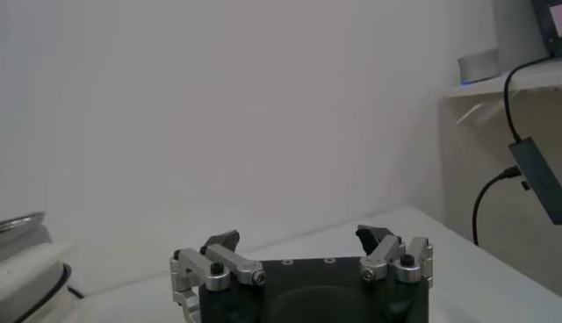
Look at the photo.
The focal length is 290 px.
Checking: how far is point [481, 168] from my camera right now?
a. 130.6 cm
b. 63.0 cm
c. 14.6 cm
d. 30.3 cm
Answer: b. 63.0 cm
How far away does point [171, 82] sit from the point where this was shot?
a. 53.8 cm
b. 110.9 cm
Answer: a. 53.8 cm
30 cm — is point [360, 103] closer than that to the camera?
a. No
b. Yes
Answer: a. No
